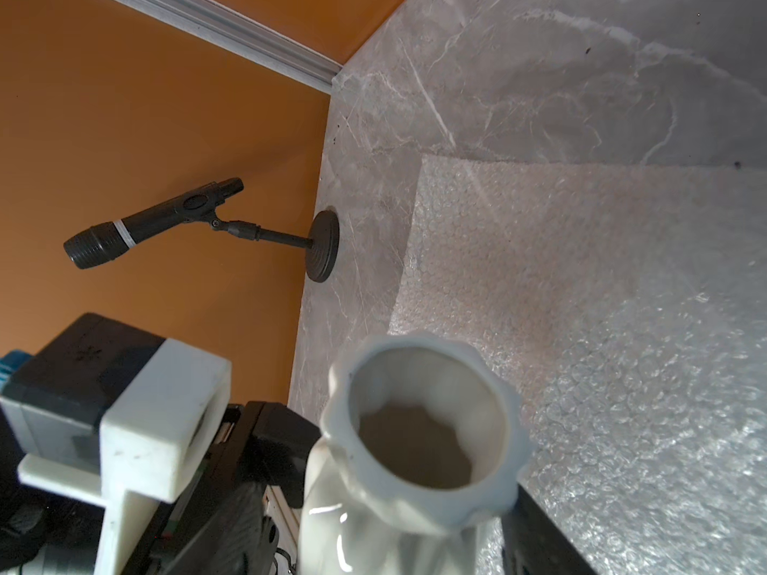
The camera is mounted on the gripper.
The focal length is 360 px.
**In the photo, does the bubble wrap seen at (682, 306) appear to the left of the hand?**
No

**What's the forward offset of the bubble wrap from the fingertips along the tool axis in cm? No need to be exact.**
Approx. 10 cm

